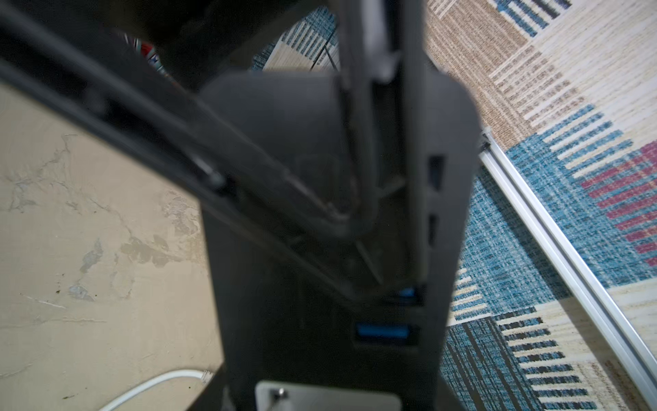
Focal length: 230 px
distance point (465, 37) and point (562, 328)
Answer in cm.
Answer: about 47.1cm
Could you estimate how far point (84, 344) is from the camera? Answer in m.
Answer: about 0.252m
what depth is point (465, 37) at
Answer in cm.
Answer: about 42.7cm
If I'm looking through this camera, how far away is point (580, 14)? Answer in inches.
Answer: about 12.7in
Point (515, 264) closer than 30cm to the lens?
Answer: no
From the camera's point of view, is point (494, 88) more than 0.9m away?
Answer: no
